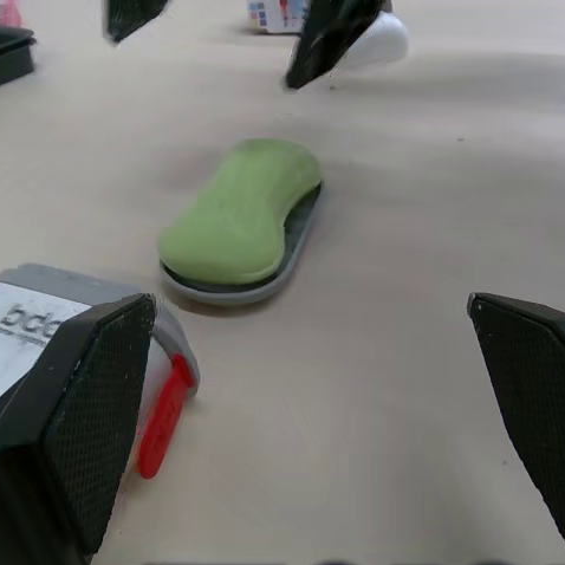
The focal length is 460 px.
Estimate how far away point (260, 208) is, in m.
0.195
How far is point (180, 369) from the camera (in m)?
0.142
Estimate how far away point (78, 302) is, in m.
0.145
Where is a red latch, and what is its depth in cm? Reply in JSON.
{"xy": [167, 413], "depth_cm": 13.5}
